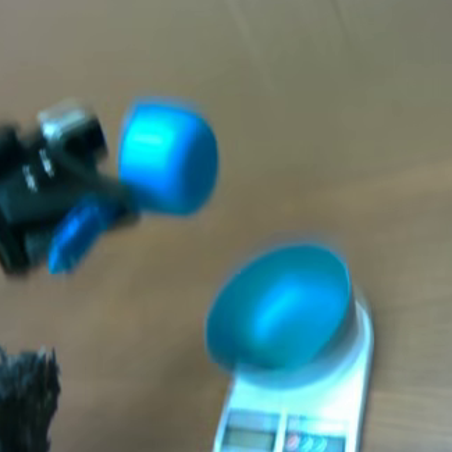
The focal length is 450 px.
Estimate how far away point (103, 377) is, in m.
0.643
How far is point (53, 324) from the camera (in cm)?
80.2
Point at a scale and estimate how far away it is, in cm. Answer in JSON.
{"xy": [292, 413], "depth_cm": 45.6}
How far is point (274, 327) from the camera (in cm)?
52.6
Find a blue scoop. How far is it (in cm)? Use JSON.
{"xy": [280, 309], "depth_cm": 53.9}
